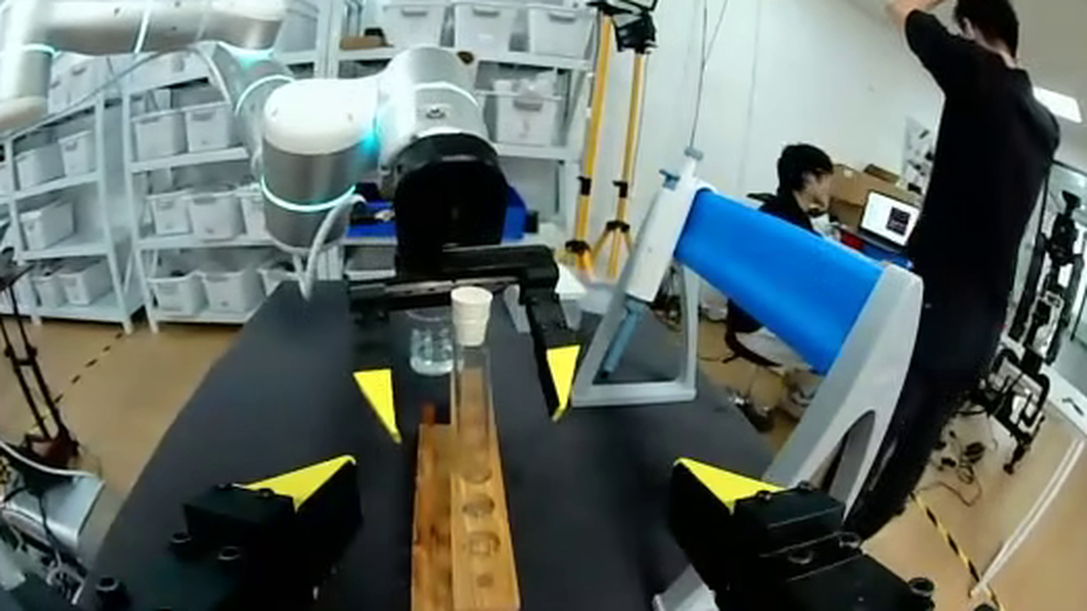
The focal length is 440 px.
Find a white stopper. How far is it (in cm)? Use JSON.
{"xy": [470, 302], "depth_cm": 23.0}
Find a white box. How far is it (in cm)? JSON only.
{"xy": [206, 121], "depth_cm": 155.1}
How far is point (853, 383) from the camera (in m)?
0.171
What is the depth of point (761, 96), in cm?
235.0
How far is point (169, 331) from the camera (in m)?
1.901
